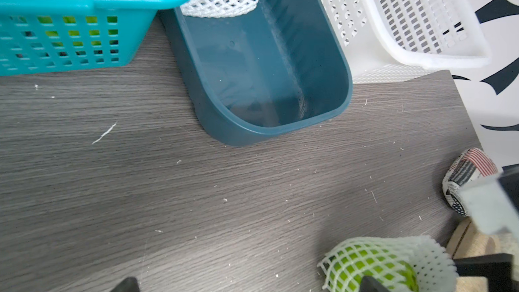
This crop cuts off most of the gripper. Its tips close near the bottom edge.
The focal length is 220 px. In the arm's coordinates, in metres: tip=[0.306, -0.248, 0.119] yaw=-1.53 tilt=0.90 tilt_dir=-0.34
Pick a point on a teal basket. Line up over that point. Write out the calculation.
Teal basket: pixel (3, 22)
Going straight down, the gripper lands at: (191, 270)
Error right in the image ≈ -0.118 m
Error up in the image ≈ 0.116 m
Image right, in the arm's axes = (cos(yaw), sin(yaw)) = (cos(-1.53), sin(-1.53)) = (0.041, -0.999)
Image up, in the arm's axes = (-sin(yaw), cos(yaw)) = (0.999, 0.041)
Move = error right × image right + error up × image up = -0.118 × (0.041, -0.999) + 0.116 × (0.999, 0.041) = (0.111, 0.123) m
Goal = tip + move = (0.306, -0.248) + (0.111, 0.123) = (0.417, -0.125) m
Length of the move = √(0.111² + 0.123²) = 0.166 m
Lined up before the move (within 0.02 m)? 0.166 ≥ 0.02, so no
